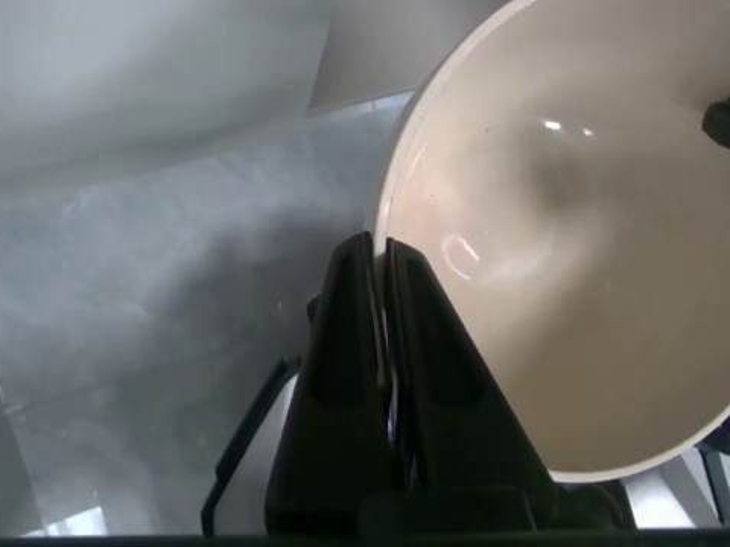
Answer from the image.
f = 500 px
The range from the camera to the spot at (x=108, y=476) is 63.5 cm.
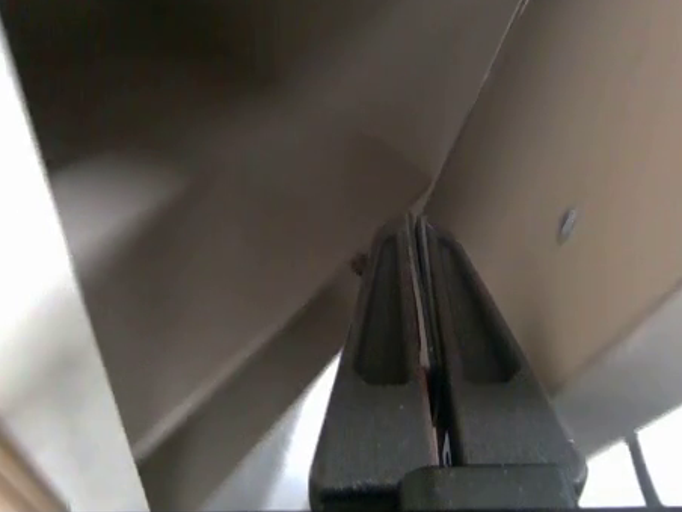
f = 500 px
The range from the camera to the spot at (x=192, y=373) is 34.7 cm.
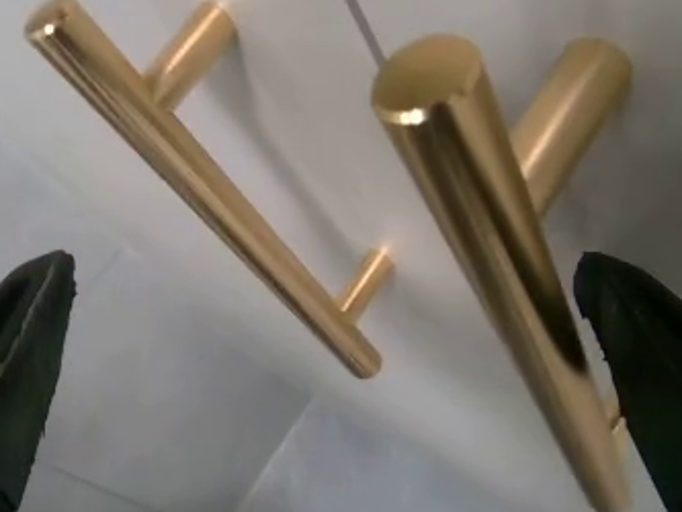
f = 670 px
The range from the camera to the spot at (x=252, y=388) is 79.5 cm.
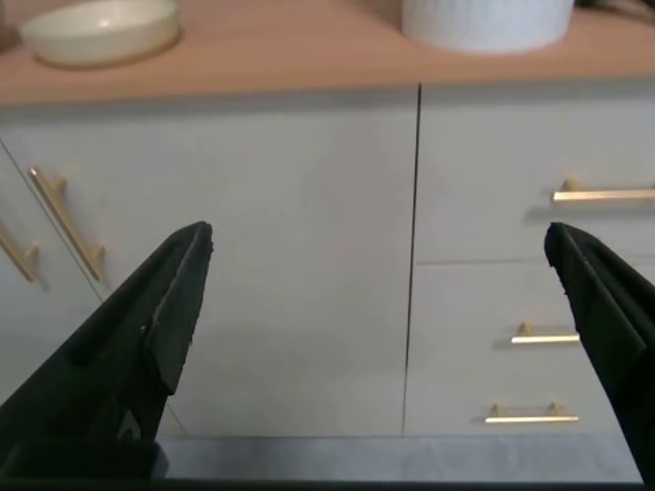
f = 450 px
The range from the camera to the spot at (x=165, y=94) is 35.8 cm.
